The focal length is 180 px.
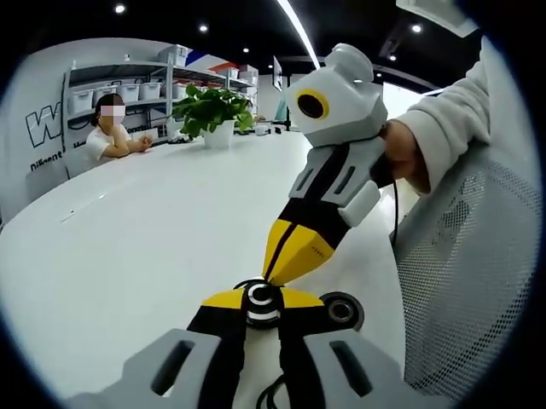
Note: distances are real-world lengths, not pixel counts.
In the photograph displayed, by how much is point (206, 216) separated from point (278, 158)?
1.323ft

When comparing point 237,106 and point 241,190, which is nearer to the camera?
point 241,190

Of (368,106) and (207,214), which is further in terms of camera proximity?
(207,214)

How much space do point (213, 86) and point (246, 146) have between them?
11.395 feet

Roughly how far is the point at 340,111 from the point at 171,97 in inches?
112.79

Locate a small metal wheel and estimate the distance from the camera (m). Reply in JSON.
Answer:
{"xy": [262, 308], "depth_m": 0.116}

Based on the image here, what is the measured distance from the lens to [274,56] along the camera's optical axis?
4.853ft

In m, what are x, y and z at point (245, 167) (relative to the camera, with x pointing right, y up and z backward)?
(-0.066, 0.110, -0.481)

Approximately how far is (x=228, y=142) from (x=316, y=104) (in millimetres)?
722

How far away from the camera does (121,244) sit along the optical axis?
179 mm

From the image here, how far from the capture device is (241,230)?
0.228m

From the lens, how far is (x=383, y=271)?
6.40 inches

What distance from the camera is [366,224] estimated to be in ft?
0.811

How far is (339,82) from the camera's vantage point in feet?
0.319

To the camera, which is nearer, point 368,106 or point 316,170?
point 368,106

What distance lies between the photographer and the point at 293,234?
0.120 m

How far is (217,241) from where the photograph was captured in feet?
0.675

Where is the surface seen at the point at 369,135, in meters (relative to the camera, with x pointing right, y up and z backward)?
(0.076, 0.054, -0.113)
